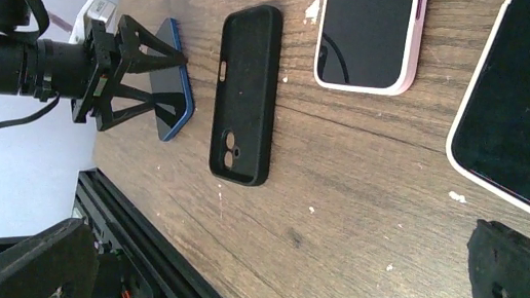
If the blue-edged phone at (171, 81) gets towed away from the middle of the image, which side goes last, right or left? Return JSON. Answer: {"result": "right"}
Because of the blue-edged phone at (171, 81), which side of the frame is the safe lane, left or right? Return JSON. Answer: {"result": "right"}
